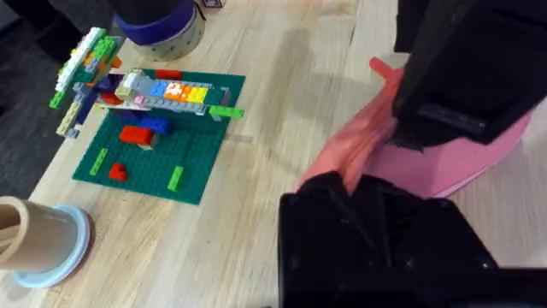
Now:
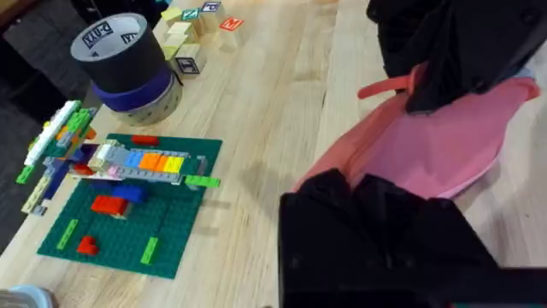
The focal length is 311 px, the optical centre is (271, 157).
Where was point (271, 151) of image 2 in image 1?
[295, 87]
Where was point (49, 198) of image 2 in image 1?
[81, 122]
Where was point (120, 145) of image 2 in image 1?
[144, 76]
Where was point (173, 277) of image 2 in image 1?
[197, 203]
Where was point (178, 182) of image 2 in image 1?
[202, 112]
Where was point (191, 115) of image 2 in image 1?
[213, 51]
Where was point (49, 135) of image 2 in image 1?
[77, 61]
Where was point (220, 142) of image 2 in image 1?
[243, 77]
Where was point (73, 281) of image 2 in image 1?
[106, 204]
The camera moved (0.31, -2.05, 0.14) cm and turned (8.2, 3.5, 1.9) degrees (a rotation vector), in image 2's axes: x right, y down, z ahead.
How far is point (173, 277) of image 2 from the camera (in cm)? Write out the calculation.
In image 1: (197, 203)
Lens distortion: small
With the camera's turn undone = (197, 203) rotated by (-8.2, -3.5, -1.9) degrees = (176, 254)
Disparity in y = 254 − 277 = -23 px
Pixels from centre = 254 − 157 = 97 px
Depth = (focal length × move down − pixels from centre × move ahead) ÷ disparity = (311 × (-2.05) − 97 × 0.14) ÷ (-23) = (-637.55 − 13.58) ÷ (-23) = -651.13 ÷ (-23) = 28.3 cm
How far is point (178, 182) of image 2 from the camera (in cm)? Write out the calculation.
In image 1: (202, 112)
Lens distortion: small
With the camera's turn undone = (202, 112) rotated by (-8.2, -3.5, -1.9) degrees = (182, 159)
Disparity in y = 159 − 182 = -23 px
Pixels from centre = 159 − 157 = 2 px
Depth = (focal length × move down − pixels from centre × move ahead) ÷ disparity = (311 × (-2.05) − 2 × 0.14) ÷ (-23) = (-637.55 − 0.28) ÷ (-23) = -637.83 ÷ (-23) = 27.7 cm
